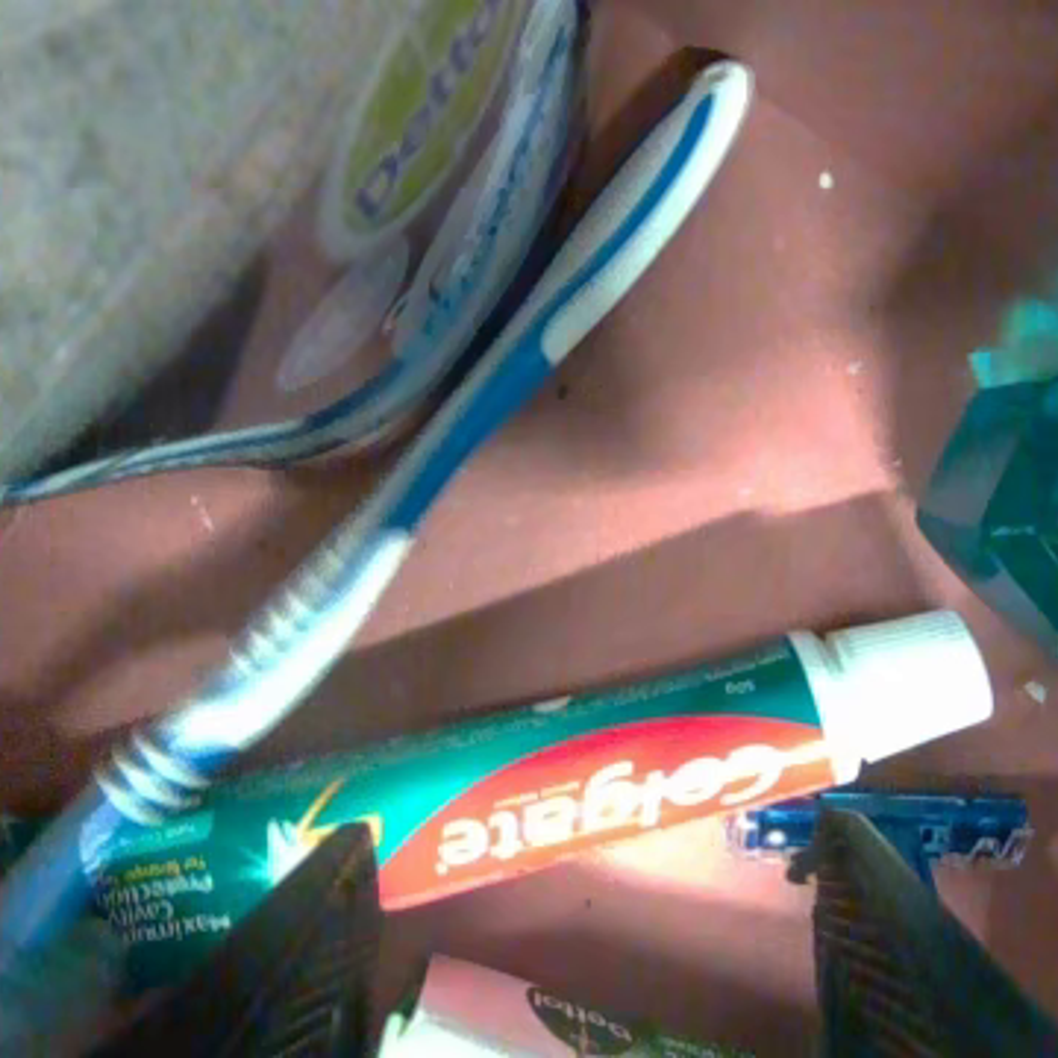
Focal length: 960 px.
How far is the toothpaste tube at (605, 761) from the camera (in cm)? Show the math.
True span ≈ 13.1 cm
Endpoints: (100, 909), (978, 653)
Apparent span = √((978 − 100)² + (909 − 653)²) = 915 px
Distance = focal length × true span ÷ apparent span = 960 × 13.1 ÷ 915 = 13.7 cm
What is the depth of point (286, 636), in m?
0.146
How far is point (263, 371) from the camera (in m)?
0.066
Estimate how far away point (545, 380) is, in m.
0.144
